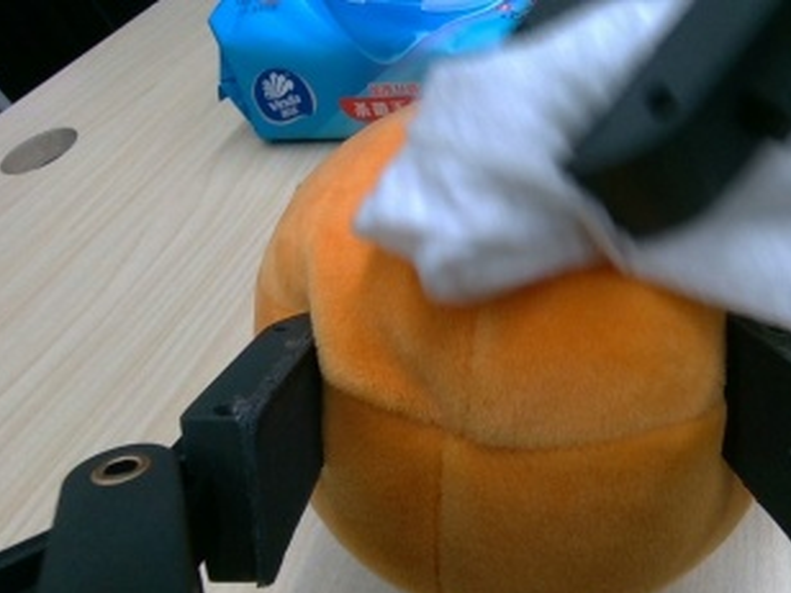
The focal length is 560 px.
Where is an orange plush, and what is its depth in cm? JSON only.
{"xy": [507, 424], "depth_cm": 7.4}
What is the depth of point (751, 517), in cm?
15.1
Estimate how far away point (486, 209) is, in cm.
6.5
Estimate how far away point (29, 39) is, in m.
1.482
